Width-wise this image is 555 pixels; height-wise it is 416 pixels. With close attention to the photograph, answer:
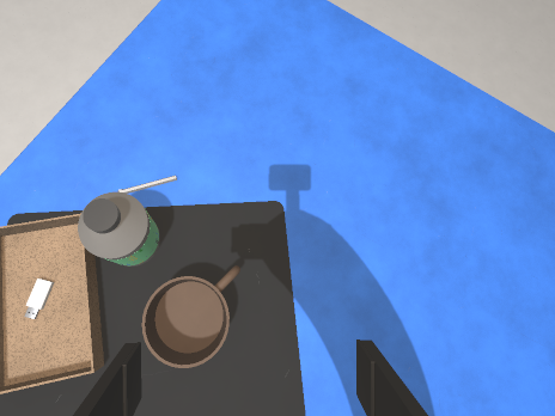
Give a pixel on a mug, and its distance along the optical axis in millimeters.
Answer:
[187,320], 460 millimeters

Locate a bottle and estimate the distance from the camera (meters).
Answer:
(119, 230), 0.342 meters

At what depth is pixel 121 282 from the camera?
0.459 metres

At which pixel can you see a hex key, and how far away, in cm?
(148,184), 48.5 cm

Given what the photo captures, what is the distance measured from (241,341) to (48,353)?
22.5 centimetres

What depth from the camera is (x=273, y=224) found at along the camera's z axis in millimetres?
512

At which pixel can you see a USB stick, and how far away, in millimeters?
(38, 298), 427 millimeters

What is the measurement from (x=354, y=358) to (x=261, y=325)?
0.411 ft

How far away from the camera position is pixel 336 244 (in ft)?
1.714

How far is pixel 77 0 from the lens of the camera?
138.8 cm

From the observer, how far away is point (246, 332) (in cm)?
47.5

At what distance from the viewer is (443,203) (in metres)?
0.567

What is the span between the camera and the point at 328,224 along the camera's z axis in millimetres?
527

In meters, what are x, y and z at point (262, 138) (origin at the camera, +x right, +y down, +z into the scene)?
(-0.023, -0.103, 0.538)

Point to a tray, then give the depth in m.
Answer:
[60,317], 0.435 m

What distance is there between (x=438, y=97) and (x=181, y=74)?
0.410m

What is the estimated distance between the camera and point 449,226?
1.837ft

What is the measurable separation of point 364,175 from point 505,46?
1.628 metres

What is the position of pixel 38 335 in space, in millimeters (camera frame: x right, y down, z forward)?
(-280, 149, 427)
